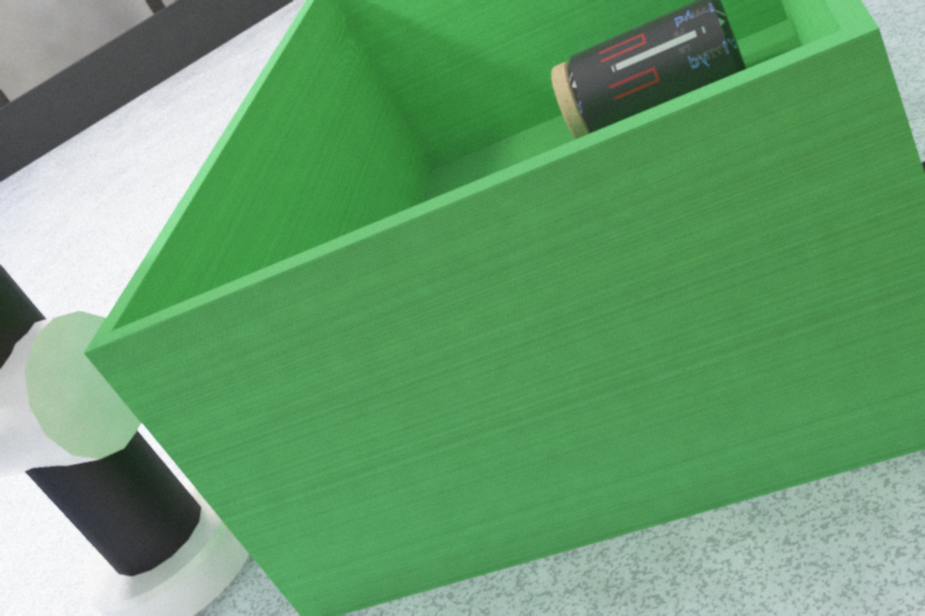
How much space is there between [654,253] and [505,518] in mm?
183

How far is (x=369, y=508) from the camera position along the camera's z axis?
23.71 inches

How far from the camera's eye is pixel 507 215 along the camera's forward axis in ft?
1.616

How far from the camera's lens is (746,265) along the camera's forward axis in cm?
49.6

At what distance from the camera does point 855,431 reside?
543 mm

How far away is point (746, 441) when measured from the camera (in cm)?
55.3

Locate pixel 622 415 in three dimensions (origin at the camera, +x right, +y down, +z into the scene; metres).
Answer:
(0.080, 0.054, 0.550)

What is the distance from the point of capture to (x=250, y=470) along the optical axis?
0.594m

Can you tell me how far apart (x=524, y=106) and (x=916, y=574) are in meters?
0.695

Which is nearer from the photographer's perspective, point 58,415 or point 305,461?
point 305,461

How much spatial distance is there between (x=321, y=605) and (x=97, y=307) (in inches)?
29.83

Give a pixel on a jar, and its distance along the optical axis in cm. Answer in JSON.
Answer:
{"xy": [647, 66], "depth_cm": 91.0}

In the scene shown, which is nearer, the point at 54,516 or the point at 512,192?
the point at 512,192

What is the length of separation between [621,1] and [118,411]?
1.997ft

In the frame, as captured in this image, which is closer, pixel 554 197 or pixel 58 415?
pixel 554 197

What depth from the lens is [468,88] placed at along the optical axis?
3.567 feet

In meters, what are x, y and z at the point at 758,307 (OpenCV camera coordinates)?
(0.137, 0.000, 0.508)

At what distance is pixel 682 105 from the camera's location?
45.9 cm
